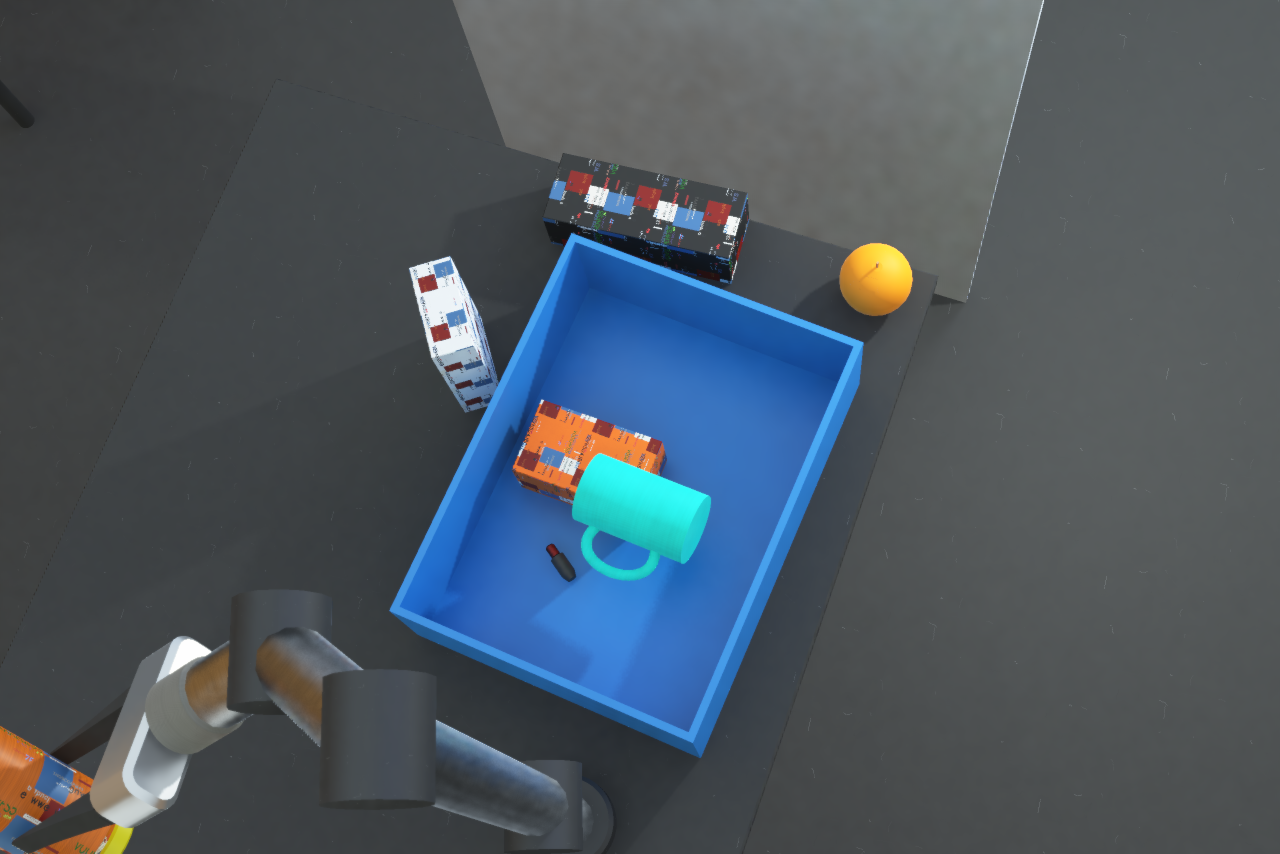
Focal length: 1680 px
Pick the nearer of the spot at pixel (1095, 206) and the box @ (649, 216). It's the box @ (649, 216).
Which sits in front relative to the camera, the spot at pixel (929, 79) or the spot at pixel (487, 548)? The closer one is the spot at pixel (487, 548).
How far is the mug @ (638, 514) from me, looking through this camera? Looks like 1.51 m.
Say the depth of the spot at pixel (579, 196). Close to 1.69 m.
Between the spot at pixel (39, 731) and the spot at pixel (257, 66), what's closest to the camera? Should be the spot at pixel (39, 731).
